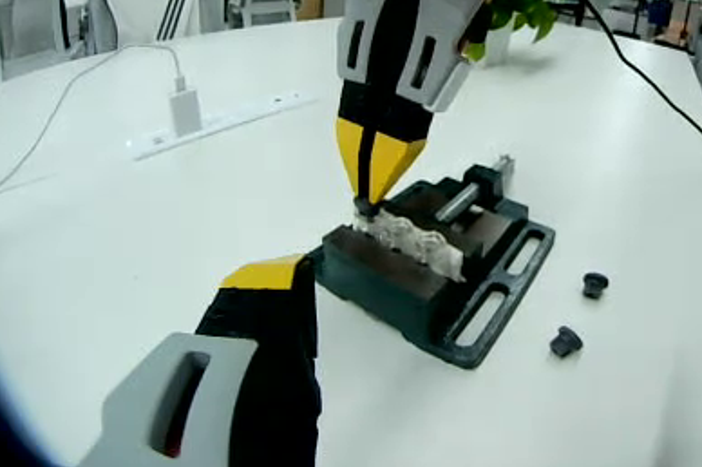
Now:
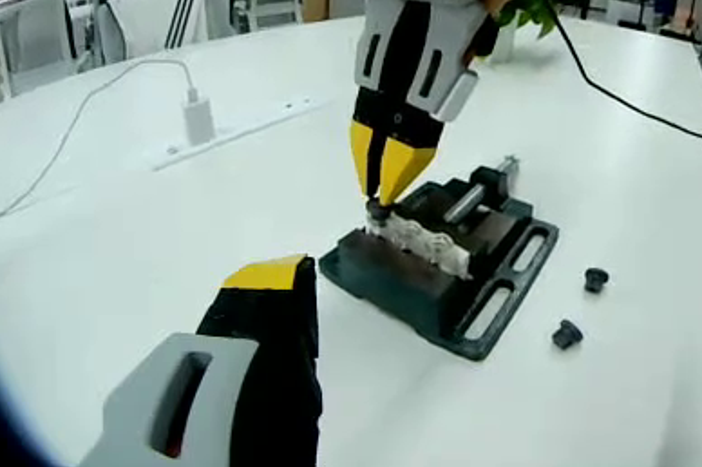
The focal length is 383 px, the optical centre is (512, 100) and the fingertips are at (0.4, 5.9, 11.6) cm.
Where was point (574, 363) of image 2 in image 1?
[572, 371]
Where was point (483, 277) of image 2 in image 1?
[477, 281]
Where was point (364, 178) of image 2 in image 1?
[355, 178]
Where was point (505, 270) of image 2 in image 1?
[500, 273]
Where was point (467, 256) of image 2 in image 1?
[460, 256]
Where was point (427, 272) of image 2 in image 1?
[417, 273]
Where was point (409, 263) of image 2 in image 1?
[398, 263]
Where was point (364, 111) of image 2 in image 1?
[351, 107]
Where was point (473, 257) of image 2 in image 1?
[466, 259]
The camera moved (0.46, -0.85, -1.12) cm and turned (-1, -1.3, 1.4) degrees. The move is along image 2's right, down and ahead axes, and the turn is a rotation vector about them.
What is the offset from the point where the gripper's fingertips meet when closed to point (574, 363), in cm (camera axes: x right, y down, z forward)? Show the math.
Same point in image 1: (572, 371)
Lens distortion: large, but it has little effect on this depth
Corrected for the turn = (572, 371) rotated by (1, 1.3, -1.4) degrees = (587, 361)
Parallax in x = 587 - 574 = 13 px
Pixels from centre = 587 - 512 = 75 px
Depth = (focal length * move right - pixels from centre * move ahead) / parallax = (383 * 0.46 - 75 * (-1.12)) / 13 = (176.18 - (-84)) / 13 = 260.18 / 13 = 20.0 cm
Right of the camera ~ 4.0 cm
Down from the camera ~ 16.8 cm
From the fingertips = (right, down, depth) - fingertips = (4.0, 16.8, 20.0) - (0.4, 5.9, 11.6) = (3.6, 10.9, 8.4) cm
Between the fingers? no
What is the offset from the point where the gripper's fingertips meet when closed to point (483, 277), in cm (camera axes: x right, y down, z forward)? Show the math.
Same point in image 1: (477, 281)
Lens distortion: too large to triangulate
Estimated depth ~ 24.0 cm
Right of the camera ~ -2.0 cm
Down from the camera ~ 12.1 cm
From the fingertips = (right, down, depth) - fingertips = (-2.0, 12.1, 24.0) - (0.4, 5.9, 11.6) = (-2.4, 6.2, 12.4) cm
Between the fingers? no
